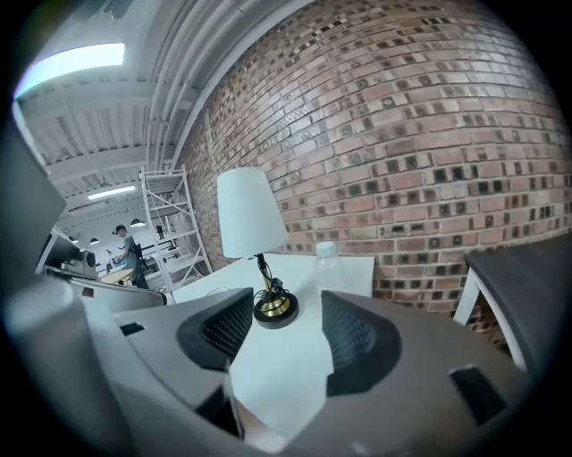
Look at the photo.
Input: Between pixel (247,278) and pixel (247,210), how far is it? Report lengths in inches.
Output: 18 in
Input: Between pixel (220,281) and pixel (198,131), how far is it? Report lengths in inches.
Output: 64 in
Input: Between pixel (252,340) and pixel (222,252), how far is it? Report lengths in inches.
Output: 52 in
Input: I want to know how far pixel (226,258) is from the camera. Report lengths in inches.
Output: 55 in
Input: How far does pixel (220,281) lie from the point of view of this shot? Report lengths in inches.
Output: 24 in
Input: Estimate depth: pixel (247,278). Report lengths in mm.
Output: 599 mm
